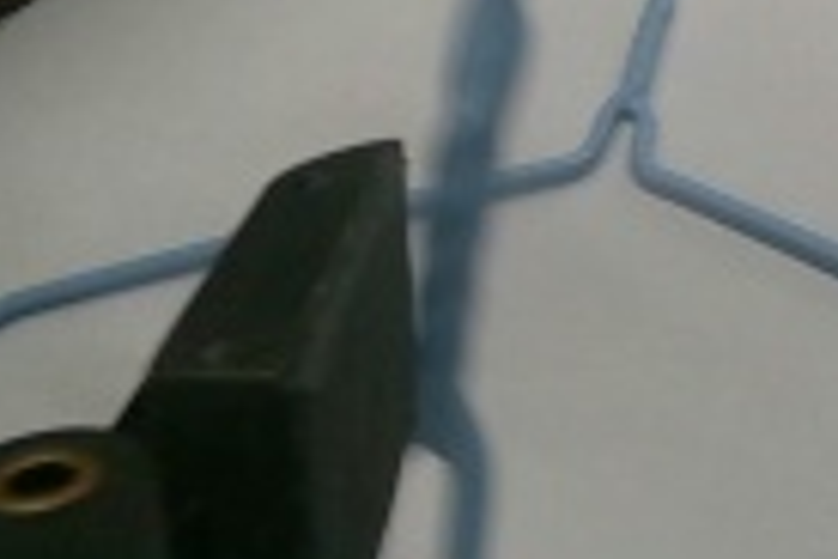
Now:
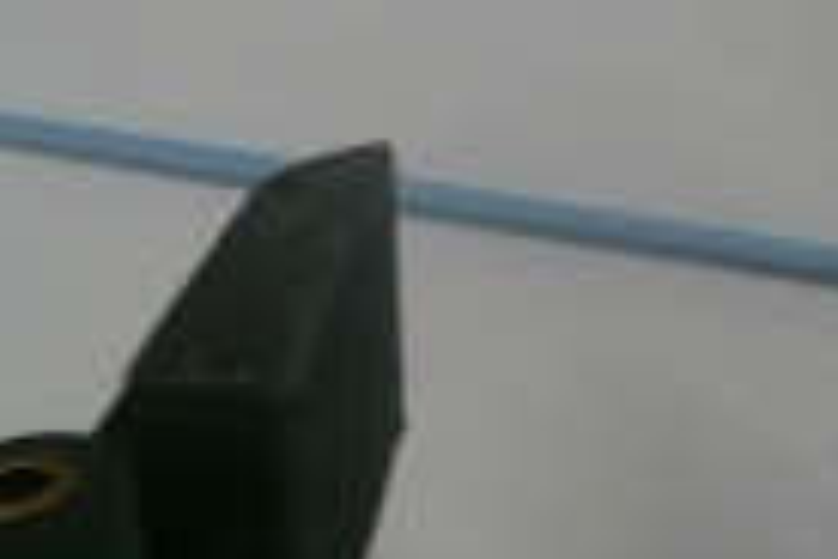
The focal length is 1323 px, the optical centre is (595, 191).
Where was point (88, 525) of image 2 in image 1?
on the gripper
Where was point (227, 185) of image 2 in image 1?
out of view
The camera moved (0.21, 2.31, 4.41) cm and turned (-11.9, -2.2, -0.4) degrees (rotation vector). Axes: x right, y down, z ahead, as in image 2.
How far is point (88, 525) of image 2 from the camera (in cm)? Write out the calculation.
In image 1: it moves with the camera, so can't triangulate
Estimated depth ≈ 6.5 cm
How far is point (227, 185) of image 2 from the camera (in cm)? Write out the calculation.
In image 1: out of view, so can't triangulate
Estimated depth ≈ 19.8 cm
